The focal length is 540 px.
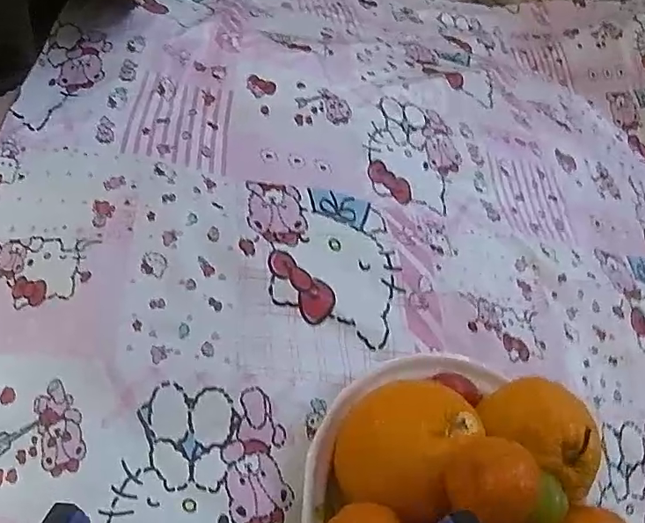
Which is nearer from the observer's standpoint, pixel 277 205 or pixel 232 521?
pixel 232 521

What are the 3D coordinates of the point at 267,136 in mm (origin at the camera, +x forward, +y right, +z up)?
(447, -43, 106)

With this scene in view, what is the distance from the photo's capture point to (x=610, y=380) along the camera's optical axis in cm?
40.2

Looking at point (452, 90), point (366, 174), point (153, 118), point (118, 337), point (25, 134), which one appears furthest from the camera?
point (452, 90)

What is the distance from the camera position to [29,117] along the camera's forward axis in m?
0.355

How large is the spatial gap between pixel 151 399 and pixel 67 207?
14.9 cm

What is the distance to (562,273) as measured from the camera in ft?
1.489

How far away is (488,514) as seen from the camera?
0.206 metres

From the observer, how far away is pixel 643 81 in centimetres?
67.9

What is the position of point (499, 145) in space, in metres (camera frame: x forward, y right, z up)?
(0.545, 0.186, 0.127)

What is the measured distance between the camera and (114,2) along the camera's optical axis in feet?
1.500

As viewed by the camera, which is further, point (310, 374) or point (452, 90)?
point (452, 90)

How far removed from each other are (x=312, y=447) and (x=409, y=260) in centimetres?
17.8

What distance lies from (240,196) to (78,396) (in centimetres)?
19.0

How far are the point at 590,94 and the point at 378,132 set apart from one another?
0.437m

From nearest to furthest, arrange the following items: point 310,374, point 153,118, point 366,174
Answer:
1. point 310,374
2. point 153,118
3. point 366,174

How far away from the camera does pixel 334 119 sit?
482mm

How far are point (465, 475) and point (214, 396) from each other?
147 mm

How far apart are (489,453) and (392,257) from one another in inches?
7.82

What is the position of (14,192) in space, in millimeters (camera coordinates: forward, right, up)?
(329, -207, 57)

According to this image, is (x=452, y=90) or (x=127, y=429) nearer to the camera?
(x=127, y=429)

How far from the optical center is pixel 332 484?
0.878 ft

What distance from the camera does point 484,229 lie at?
466 millimetres
